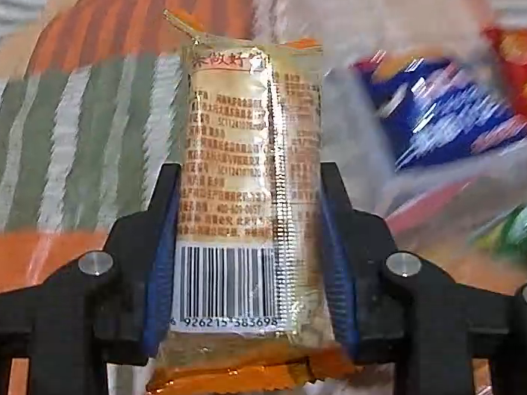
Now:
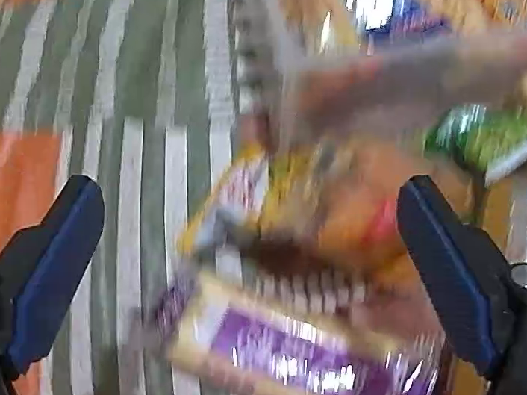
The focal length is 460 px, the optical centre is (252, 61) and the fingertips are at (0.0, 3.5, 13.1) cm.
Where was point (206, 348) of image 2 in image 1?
out of view
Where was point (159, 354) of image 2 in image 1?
out of view
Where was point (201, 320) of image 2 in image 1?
out of view
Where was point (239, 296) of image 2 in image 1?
out of view
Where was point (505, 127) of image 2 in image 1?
out of view
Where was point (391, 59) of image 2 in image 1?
[475, 172]
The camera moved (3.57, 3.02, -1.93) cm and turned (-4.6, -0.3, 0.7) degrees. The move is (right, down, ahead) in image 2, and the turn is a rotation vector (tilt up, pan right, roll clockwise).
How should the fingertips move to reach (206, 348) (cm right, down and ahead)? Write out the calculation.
Match in image 1: out of view, so can't triangulate
Estimated depth ~ 15.2 cm
Right of the camera ~ -1.8 cm
Down from the camera ~ 11.1 cm
From the fingertips = (right, down, depth) - fingertips = (-1.8, 11.1, 15.2) - (0.0, 3.5, 13.1) = (-1.8, 7.6, 2.1) cm
Between the fingers? no
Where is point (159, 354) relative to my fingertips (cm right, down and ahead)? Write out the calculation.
Match in image 1: out of view, so can't triangulate
Estimated depth ~ 16.6 cm
Right of the camera ~ -4.0 cm
Down from the camera ~ 12.7 cm
From the fingertips = (right, down, depth) - fingertips = (-4.0, 12.7, 16.6) - (0.0, 3.5, 13.1) = (-4.0, 9.2, 3.5) cm
Between the fingers? no
